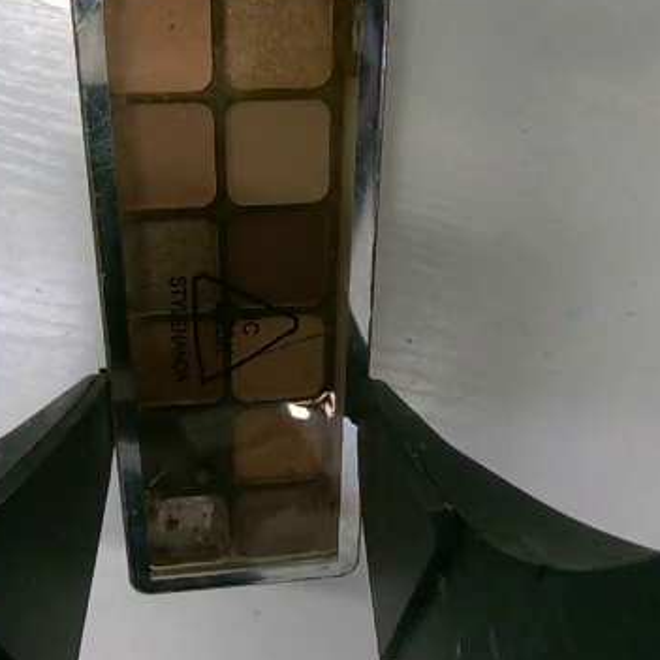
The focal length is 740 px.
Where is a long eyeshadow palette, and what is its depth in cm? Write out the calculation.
Position in the image: (232, 140)
Edges: (100, 271), (371, 271)
Size in pixels = 371 − 100 = 271 px
True size ≈ 5.3 cm
Distance from the camera = focal length × true size / size in pixels = 740 × 5.3 / 271 = 14.5 cm
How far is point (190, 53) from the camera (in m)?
0.128
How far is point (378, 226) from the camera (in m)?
0.148
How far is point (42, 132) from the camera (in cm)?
13.9
